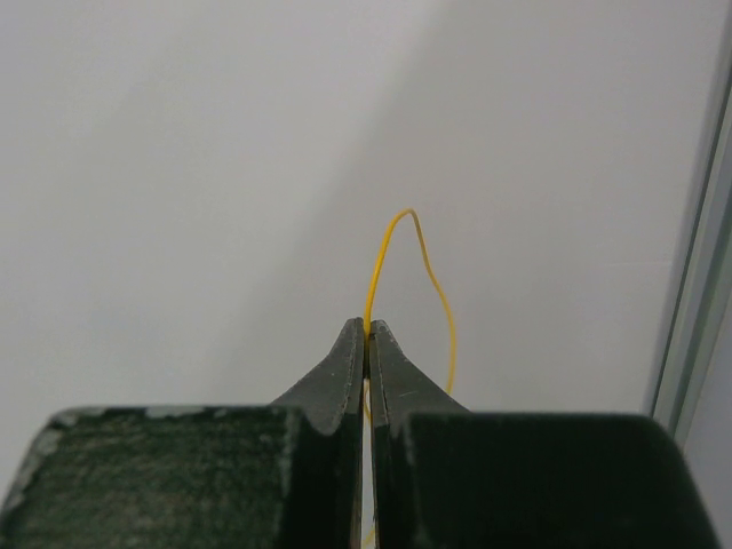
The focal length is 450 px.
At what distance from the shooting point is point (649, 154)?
0.345 meters

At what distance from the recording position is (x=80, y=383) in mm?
548

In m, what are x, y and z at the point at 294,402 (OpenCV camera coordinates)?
(-0.014, 0.022, 0.080)

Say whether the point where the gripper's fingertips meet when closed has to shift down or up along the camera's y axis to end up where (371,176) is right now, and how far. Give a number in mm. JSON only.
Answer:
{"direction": "up", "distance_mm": 102}

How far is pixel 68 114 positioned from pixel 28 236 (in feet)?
0.476

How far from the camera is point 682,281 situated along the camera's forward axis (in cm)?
39.1

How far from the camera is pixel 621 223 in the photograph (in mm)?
374

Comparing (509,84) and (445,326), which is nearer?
(509,84)

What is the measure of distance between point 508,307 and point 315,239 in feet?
0.632

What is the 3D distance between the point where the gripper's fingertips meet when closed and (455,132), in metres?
0.251

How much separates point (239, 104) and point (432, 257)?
209 mm

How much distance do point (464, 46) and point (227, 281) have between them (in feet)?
0.982

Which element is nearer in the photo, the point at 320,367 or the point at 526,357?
the point at 320,367

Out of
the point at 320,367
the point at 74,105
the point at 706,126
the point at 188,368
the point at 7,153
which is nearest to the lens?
the point at 320,367

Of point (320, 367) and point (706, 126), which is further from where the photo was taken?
point (706, 126)

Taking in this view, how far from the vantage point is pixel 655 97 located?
1.066 ft

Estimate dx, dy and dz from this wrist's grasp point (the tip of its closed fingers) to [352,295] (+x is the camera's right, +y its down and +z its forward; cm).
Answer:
(-1.7, 0.1, 28.7)

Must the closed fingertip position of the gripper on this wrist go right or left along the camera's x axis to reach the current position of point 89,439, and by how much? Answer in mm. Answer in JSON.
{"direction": "left", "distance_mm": 20}

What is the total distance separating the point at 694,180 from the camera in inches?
13.79

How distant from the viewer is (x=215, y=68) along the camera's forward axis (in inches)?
13.68

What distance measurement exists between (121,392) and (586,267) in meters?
0.542

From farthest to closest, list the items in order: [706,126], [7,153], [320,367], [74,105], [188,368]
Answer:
1. [188,368]
2. [7,153]
3. [74,105]
4. [706,126]
5. [320,367]

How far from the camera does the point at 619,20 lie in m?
0.304

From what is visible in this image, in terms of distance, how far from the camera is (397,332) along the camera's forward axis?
45.3 centimetres

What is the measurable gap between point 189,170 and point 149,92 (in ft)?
0.225

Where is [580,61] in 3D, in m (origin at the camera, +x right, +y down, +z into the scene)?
(0.151, -0.156, 0.319)

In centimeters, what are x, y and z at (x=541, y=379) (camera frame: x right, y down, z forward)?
(17.7, 10.6, 46.3)
